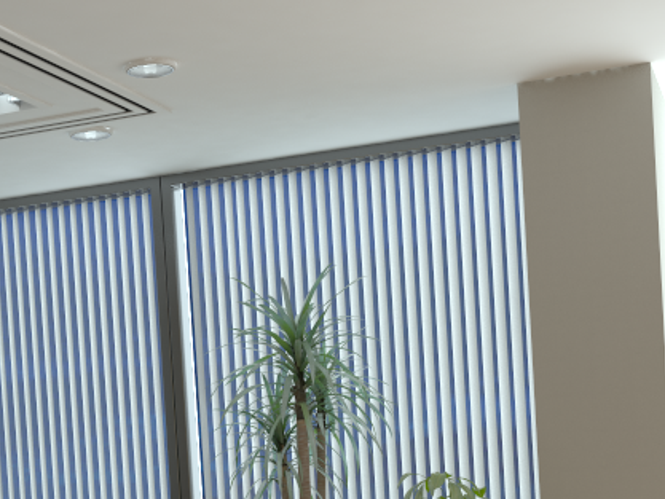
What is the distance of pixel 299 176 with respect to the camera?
8.35 m

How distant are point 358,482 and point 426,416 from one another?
0.55m

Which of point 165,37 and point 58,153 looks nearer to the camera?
point 165,37

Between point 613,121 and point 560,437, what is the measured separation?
1.47 meters

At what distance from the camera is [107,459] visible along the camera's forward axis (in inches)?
336

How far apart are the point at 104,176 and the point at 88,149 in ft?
2.44

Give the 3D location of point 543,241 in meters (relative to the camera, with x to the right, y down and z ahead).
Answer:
(0.99, -0.02, 6.87)

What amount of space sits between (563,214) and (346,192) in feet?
5.53

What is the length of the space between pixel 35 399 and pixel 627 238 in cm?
388

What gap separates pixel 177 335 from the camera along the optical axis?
27.2ft

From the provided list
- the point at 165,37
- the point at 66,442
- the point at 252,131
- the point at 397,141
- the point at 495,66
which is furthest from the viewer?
the point at 66,442

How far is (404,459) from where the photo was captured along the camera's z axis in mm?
7933

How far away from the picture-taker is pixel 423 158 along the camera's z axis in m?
8.13

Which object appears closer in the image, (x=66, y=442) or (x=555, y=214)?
(x=555, y=214)

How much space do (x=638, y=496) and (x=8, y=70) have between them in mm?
3413

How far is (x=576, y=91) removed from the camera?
22.7 ft

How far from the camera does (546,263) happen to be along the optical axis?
6.86 metres

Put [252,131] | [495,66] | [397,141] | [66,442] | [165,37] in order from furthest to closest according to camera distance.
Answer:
[66,442] → [397,141] → [252,131] → [495,66] → [165,37]

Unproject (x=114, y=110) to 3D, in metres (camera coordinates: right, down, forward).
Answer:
(-1.03, -0.65, 6.77)

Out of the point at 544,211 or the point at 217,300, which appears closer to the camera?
the point at 544,211

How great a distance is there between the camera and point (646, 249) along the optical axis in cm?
673

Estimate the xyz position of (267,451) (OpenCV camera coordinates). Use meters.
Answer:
(-0.32, 1.01, 7.02)

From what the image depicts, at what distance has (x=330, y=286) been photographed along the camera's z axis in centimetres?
822
